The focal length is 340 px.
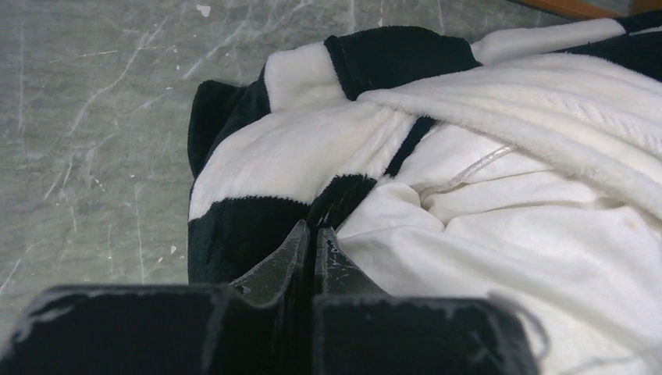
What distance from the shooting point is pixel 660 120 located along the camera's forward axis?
142 mm

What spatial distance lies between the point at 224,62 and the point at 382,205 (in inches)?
9.50

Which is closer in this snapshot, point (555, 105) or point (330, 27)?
point (555, 105)

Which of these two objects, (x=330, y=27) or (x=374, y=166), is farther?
(x=330, y=27)

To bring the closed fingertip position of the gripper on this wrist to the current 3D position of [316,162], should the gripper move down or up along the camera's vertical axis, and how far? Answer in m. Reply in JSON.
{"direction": "up", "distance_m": 0.030}

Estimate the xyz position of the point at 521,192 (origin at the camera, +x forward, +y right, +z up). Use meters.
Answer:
(0.140, 0.080, -0.001)

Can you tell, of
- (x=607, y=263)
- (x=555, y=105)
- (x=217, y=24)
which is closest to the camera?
(x=607, y=263)

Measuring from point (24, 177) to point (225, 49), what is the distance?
0.642 ft

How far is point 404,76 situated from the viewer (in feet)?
0.678

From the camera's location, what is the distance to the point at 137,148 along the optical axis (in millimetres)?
289

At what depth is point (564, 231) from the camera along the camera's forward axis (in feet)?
0.426

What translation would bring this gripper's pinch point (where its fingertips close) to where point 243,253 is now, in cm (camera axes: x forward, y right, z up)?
(0.9, -3.5, -1.3)

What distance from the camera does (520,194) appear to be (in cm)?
14.0

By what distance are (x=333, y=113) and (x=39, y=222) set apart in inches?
10.17

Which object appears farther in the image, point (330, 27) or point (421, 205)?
point (330, 27)

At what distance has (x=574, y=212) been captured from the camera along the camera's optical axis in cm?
13.2

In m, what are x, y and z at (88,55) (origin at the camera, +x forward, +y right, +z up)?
(0.284, -0.206, 0.114)

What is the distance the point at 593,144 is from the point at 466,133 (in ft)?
0.166

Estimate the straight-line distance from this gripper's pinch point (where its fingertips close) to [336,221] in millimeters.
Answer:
11

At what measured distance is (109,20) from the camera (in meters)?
0.290

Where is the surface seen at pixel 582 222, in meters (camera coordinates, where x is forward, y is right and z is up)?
(0.130, 0.098, -0.013)

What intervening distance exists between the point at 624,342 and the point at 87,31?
402mm

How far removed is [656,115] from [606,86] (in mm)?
22

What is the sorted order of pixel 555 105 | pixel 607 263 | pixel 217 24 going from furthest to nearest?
pixel 217 24
pixel 555 105
pixel 607 263

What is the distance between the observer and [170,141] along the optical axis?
297 millimetres

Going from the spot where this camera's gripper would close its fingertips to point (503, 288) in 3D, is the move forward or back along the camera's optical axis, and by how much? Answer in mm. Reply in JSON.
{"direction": "back", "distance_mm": 22}

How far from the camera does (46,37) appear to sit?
276 mm
